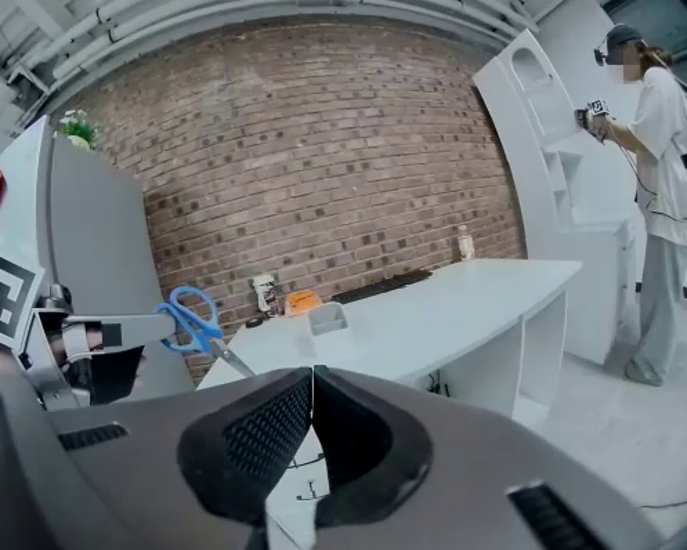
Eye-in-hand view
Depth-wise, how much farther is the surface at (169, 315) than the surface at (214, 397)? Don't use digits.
eleven centimetres
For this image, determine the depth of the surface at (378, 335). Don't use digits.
fifty-two centimetres
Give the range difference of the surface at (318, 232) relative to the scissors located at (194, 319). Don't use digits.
seventy-one centimetres
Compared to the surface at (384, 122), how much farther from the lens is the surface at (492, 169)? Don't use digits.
twenty centimetres
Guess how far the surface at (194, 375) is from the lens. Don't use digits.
eighty-one centimetres
